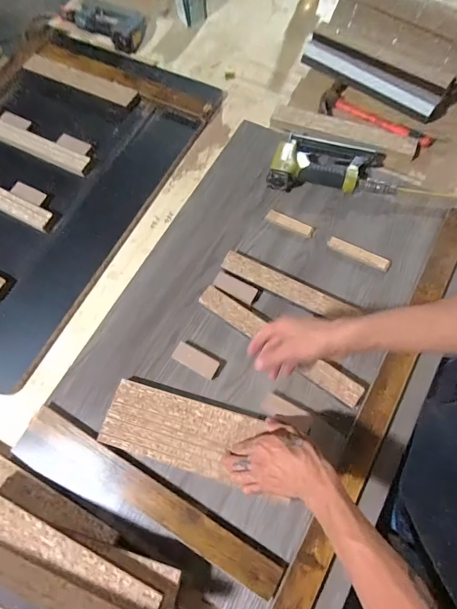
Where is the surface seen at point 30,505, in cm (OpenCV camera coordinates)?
(-28.4, 28.7, 51.3)

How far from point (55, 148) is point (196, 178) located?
12.51 inches

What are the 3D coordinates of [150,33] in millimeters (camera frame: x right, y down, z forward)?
(-198, -685, 907)

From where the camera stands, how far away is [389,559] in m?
0.359

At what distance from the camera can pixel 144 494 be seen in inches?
21.54

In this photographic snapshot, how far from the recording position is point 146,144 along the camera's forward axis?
0.770 meters

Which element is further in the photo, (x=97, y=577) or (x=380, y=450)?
(x=380, y=450)

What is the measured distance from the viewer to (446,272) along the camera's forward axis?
24.43 inches

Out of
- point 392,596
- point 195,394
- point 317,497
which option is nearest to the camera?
point 392,596

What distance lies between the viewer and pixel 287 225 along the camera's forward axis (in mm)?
699

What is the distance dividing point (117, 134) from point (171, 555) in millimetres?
823

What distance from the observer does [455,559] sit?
12.78 inches

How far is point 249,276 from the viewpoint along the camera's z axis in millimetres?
646

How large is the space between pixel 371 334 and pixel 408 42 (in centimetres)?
71.2

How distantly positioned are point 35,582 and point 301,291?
1.791ft

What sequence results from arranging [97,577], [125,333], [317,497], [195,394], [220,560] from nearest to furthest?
[317,497] → [97,577] → [220,560] → [195,394] → [125,333]

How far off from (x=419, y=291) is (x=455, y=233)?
0.123 metres

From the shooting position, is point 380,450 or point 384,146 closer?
point 380,450

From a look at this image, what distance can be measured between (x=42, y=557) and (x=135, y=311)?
40.7cm

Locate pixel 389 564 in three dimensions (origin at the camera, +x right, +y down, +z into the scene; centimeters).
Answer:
(15.9, 25.6, 35.3)

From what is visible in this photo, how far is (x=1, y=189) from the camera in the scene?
2.418 ft

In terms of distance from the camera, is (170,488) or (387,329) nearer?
(387,329)

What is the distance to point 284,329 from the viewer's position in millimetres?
481
